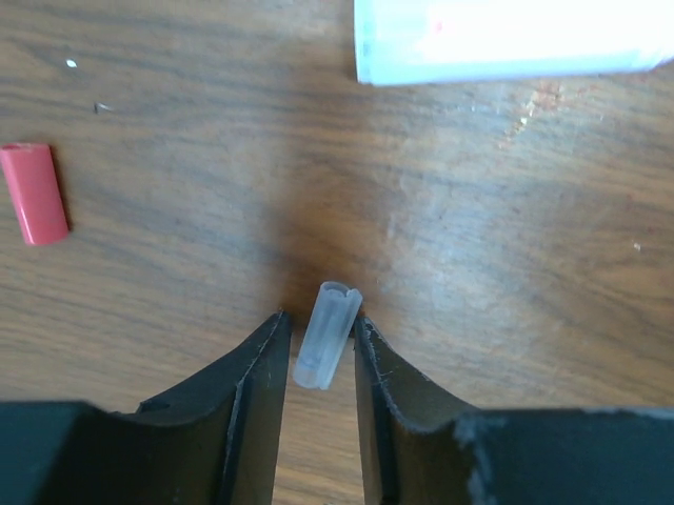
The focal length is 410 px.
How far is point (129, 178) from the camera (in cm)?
13.0
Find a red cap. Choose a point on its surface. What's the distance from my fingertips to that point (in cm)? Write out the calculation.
Where the fingertips would meet: pixel (321, 323), depth: about 14.8 cm
Red cap: pixel (26, 162), depth: about 12.0 cm
Forward = object depth - fingertip depth = 12.0 - 14.8 = -2.8 cm
Right of the fingertips: about -8.5 cm
Down from the fingertips: about -5.2 cm
Distance = sqrt(forward^2 + right^2 + down^2) = sqrt((-2.8)^2 + (-8.5)^2 + (-5.2)^2) = 10.4 cm
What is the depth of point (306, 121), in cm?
12.3
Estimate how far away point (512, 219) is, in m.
0.14
